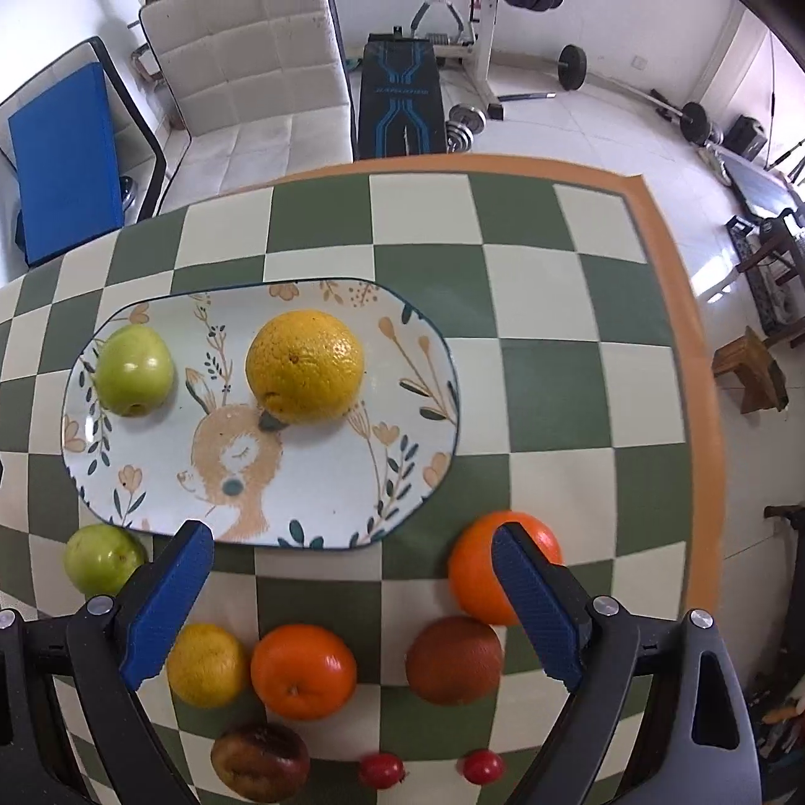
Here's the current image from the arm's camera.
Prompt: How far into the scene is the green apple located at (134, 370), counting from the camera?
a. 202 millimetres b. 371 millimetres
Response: a

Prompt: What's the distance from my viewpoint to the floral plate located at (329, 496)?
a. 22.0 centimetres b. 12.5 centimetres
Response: a

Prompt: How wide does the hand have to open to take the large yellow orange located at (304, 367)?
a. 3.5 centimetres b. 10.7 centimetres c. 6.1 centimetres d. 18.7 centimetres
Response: c

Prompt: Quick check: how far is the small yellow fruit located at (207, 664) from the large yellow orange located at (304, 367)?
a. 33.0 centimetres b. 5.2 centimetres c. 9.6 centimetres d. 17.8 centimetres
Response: d

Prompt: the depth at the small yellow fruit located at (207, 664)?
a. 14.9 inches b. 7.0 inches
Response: b

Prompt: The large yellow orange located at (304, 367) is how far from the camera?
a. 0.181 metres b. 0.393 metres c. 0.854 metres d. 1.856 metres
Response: a

